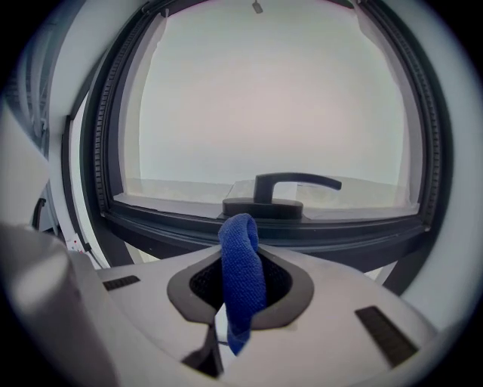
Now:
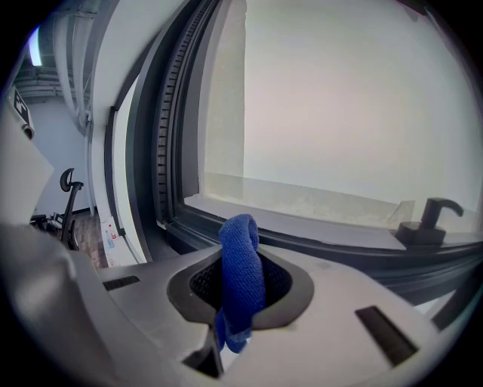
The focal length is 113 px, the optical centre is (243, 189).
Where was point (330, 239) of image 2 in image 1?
[166, 209]
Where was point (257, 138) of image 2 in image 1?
[145, 154]
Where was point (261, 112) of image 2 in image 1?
[146, 136]
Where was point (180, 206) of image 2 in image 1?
[111, 201]
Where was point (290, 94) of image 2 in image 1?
[158, 122]
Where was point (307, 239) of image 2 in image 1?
[154, 209]
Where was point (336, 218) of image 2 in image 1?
[186, 198]
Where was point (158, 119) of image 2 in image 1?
[95, 149]
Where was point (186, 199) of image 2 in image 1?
[114, 196]
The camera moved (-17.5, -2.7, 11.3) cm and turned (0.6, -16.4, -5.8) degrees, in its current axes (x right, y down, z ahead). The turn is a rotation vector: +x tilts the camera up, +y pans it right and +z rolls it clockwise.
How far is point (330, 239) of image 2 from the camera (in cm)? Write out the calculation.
In image 1: (166, 209)
Lens distortion: too large to triangulate
Estimated depth ≈ 9.6 cm
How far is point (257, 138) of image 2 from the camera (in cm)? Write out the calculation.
In image 1: (145, 154)
Lens distortion: too large to triangulate
Estimated depth ≈ 15.8 cm
